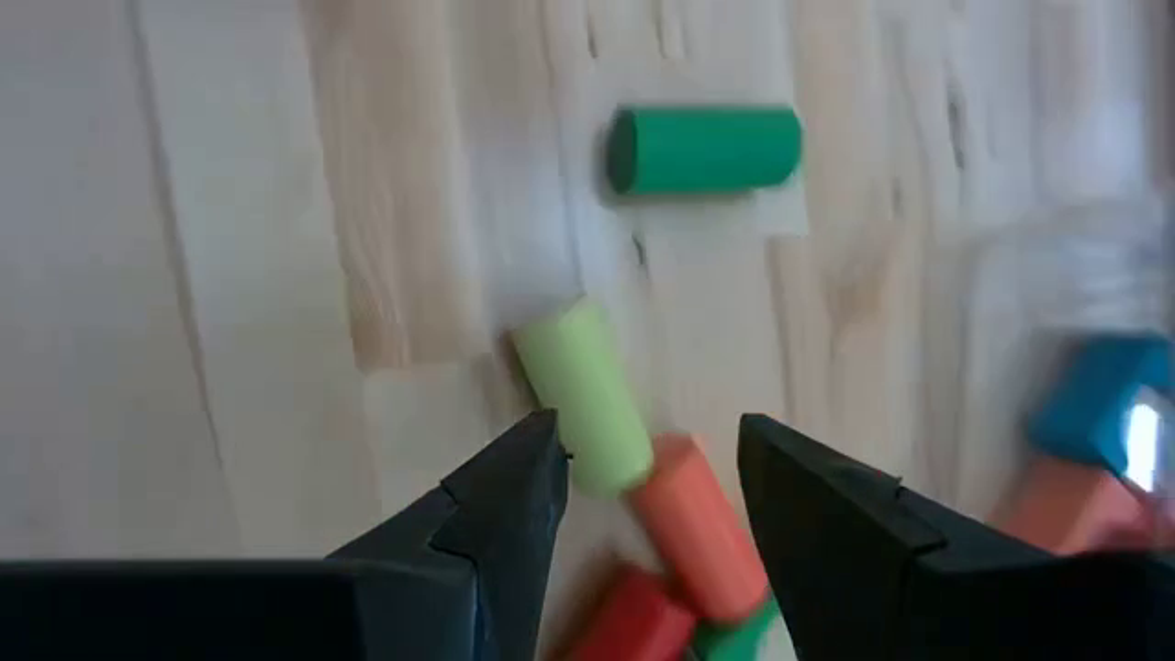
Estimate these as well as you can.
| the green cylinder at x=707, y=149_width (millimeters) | 28 |
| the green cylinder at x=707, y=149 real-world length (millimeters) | 66 |
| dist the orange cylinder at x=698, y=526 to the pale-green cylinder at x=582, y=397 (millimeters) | 60 |
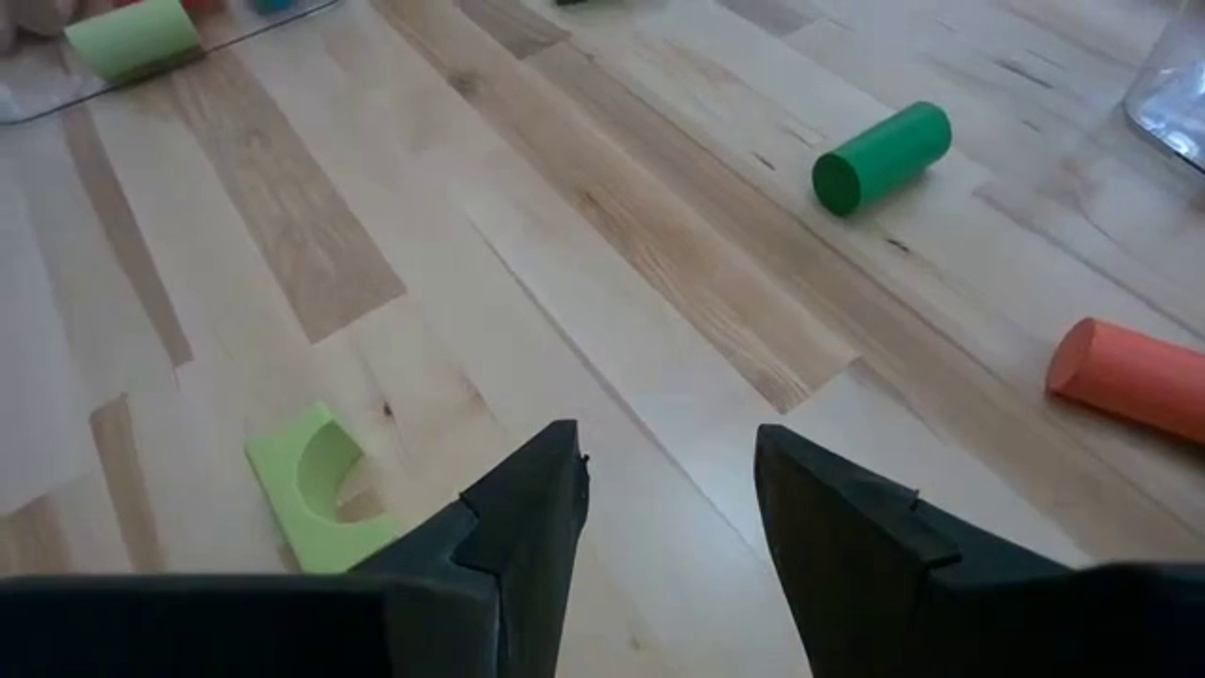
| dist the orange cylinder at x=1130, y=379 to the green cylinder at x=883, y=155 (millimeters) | 127 |
